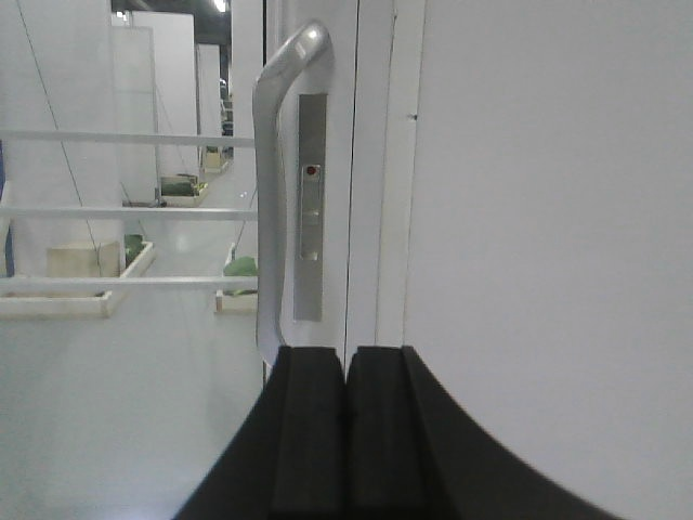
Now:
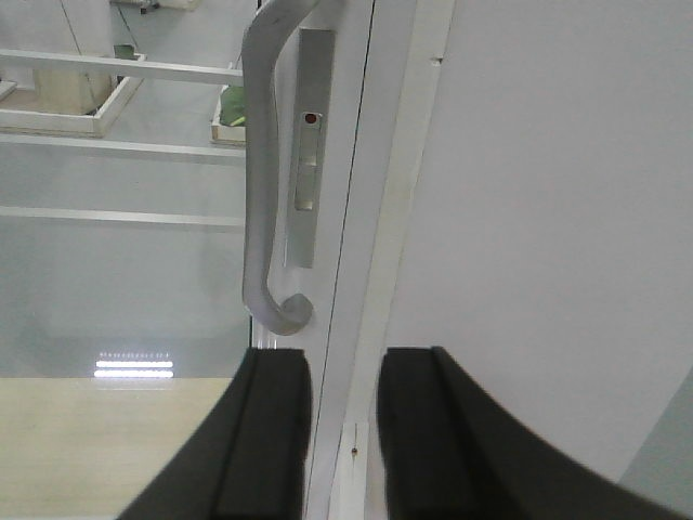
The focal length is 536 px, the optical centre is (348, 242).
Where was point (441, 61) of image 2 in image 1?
[416, 118]
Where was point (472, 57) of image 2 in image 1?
[442, 113]
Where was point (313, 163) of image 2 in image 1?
[315, 212]
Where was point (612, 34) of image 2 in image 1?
[555, 87]
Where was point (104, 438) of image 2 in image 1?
out of view
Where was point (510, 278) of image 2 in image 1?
[516, 327]
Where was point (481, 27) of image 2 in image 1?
[445, 88]
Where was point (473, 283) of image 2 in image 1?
[481, 334]
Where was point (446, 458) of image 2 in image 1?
on the gripper
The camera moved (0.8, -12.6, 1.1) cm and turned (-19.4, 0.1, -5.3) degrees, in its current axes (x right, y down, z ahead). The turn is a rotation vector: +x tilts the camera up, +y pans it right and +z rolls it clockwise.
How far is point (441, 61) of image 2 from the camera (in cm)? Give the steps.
In image 1: (416, 118)
Lens distortion: small
With the camera's turn undone = (416, 118) rotated by (19.4, -0.1, 5.3) degrees = (447, -90)
Shift in y = -90 - 61 = -151 px
Pixels from centre = -90 - 242 = -332 px
Depth = (focal length · move down - pixels from centre · move ahead) / shift = (536 · (-12.6) - (-332) · 1.1) / (-151) = (-6753.6 - (-365.2)) / (-151) = -6388.4 / (-151) = 42.3 cm
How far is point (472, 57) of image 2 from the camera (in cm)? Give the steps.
In image 1: (442, 113)
Lens distortion: small
With the camera's turn undone = (442, 113) rotated by (19.4, -0.1, 5.3) degrees = (478, -93)
Shift in y = -93 - 57 = -150 px
Pixels from centre = -93 - 242 = -335 px
Depth = (focal length · move down - pixels from centre · move ahead) / shift = (536 · (-12.6) - (-335) · 1.1) / (-150) = (-6753.6 - (-368.5)) / (-150) = -6385.1 / (-150) = 42.6 cm
